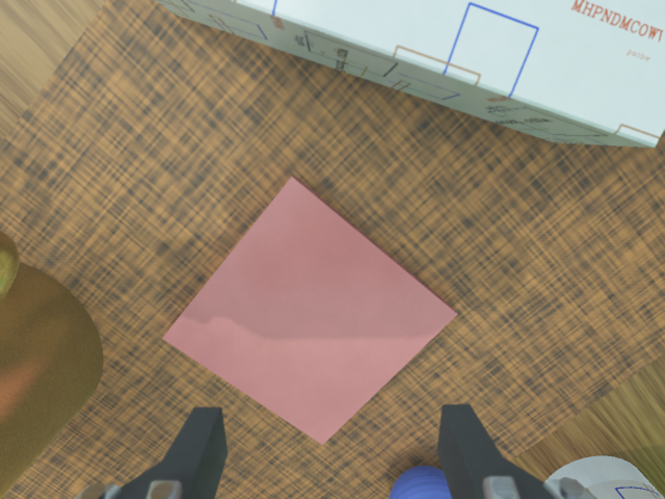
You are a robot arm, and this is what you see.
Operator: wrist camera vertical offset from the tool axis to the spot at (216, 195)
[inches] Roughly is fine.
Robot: up: 2 inches
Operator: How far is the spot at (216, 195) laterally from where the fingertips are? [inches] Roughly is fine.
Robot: left: 2 inches
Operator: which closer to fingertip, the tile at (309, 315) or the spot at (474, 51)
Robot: the tile at (309, 315)
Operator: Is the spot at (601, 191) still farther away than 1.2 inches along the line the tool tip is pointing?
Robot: yes
